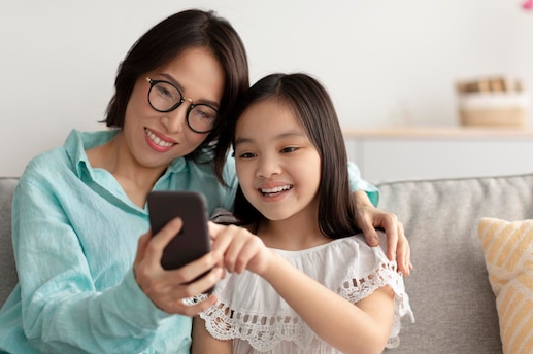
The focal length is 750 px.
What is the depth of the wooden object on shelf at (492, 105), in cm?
340.4
